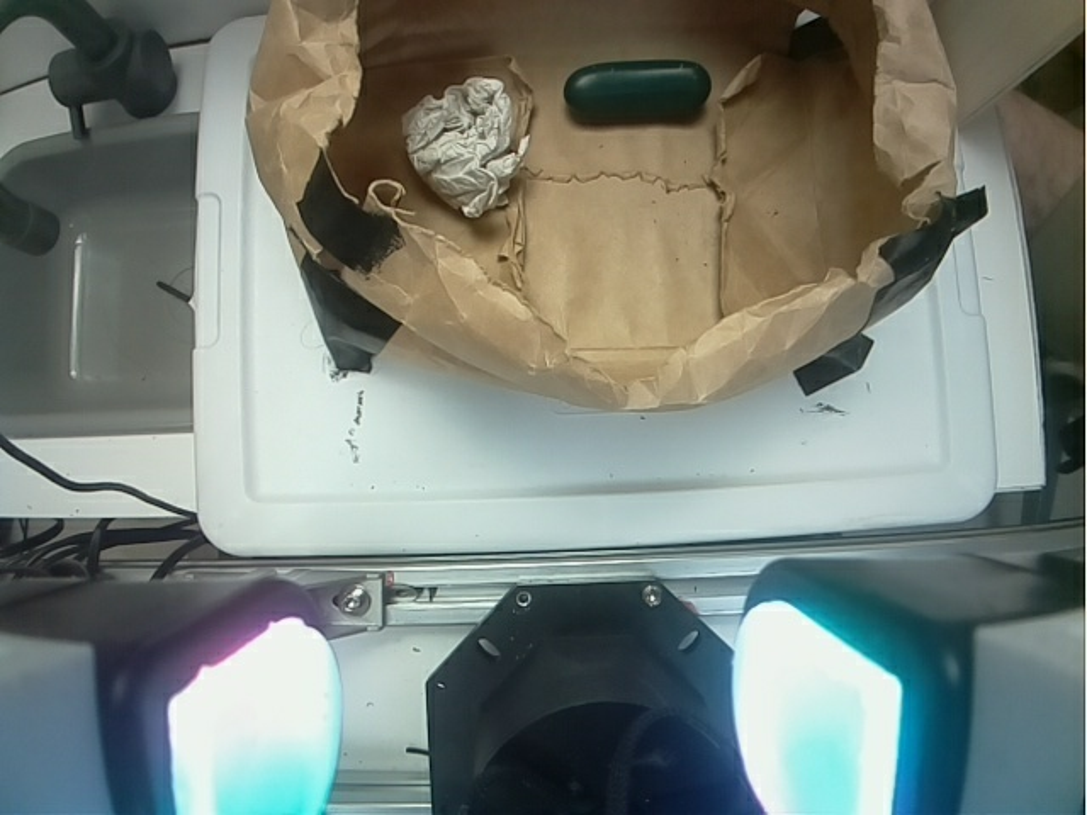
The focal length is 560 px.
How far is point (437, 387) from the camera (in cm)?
28.7
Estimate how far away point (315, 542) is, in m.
0.28
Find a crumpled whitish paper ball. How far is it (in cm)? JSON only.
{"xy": [464, 141], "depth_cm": 25.6}
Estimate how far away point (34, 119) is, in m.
0.32
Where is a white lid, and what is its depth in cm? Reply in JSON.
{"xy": [593, 457], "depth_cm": 28.2}
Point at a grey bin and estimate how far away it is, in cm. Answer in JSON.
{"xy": [84, 289], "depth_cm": 37.3}
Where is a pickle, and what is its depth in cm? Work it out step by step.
Position in the image: (636, 90)
Opposite edges: (564, 95), (710, 89)
Apparent size = sqrt((710 - 564)^2 + (95 - 89)^2) = 146 px
Actual size: about 7.4 cm
Depth = focal length * actual size / apparent size = 560 * 7.4 / 146 = 28.4 cm
